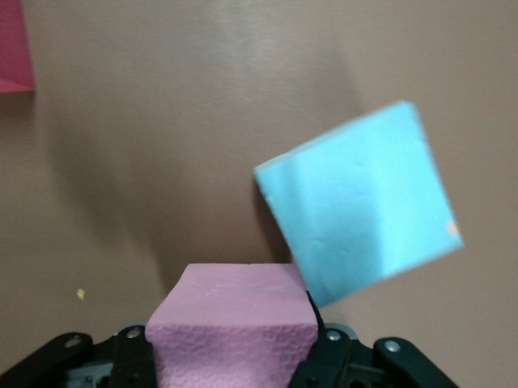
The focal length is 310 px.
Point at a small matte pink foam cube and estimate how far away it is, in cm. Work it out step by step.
Pixel: (235, 326)
Edge pixels: (146, 325), (316, 325)
Apparent span = 316 - 146 = 170 px
Physical span ≈ 5.8 cm
Depth = focal length * physical span / apparent span = 310 * 5.8 / 170 = 10.6 cm
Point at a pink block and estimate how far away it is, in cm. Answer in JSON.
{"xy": [14, 60], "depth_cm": 15.0}
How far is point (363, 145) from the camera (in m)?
0.11
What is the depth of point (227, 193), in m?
0.17
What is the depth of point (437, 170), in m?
0.17
